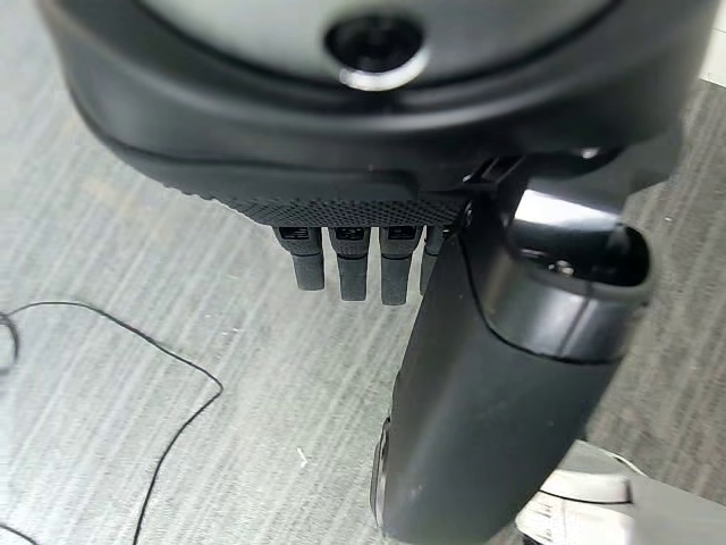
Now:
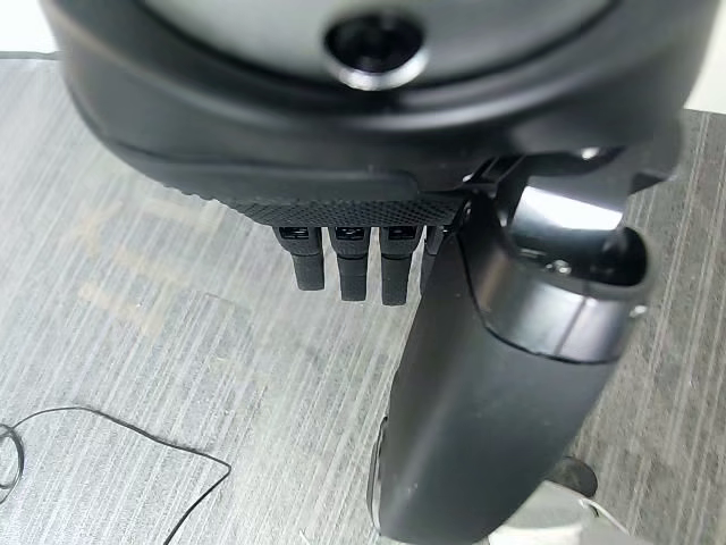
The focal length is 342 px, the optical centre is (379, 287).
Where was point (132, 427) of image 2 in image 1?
[136, 331]
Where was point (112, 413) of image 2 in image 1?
[116, 315]
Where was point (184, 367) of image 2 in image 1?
[194, 279]
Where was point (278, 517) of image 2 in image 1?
[279, 433]
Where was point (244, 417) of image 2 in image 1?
[253, 337]
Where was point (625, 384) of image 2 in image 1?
[632, 359]
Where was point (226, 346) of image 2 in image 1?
[239, 265]
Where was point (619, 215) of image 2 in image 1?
on the gripper
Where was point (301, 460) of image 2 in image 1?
[306, 385]
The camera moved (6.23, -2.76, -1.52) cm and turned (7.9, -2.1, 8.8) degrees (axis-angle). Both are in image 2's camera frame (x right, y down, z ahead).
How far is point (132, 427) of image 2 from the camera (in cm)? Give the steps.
In image 1: (136, 331)
Lens distortion: small
Corrected for the turn = (136, 331) rotated by (-7.9, 2.1, -8.8) degrees = (160, 415)
Shift in x = 160 − 132 = 28 px
Pixels from centre = 160 − 379 = -219 px
Depth = (focal length × move right − pixels from centre × move ahead) / shift = (342 × 6.23 − (-219) × (-1.52)) / 28 = (2130.66 − 332.88) / 28 = 1797.78 / 28 = 64.2 cm
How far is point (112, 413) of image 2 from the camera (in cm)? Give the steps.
In image 1: (116, 315)
Lens distortion: small
Corrected for the turn = (116, 315) rotated by (-7.9, 2.1, -8.8) degrees = (139, 401)
Shift in x = 139 − 112 = 27 px
Pixels from centre = 139 − 379 = -240 px
Depth = (focal length × move right − pixels from centre × move ahead) / shift = (342 × 6.23 − (-240) × (-1.52)) / 27 = (2130.66 − 364.8) / 27 = 1765.86 / 27 = 65.4 cm
